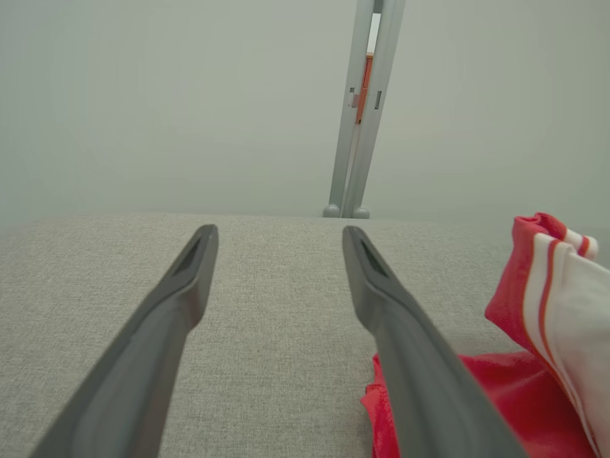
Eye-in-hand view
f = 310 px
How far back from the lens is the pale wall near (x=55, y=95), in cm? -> Close to 55.3 centimeters.
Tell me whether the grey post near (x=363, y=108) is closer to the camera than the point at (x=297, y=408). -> no
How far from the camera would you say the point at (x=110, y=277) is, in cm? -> The point at (x=110, y=277) sits about 27.8 centimeters away.
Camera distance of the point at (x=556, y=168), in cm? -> That's 75.1 centimeters.
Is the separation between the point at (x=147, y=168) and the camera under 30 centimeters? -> no
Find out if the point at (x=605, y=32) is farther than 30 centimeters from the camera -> yes
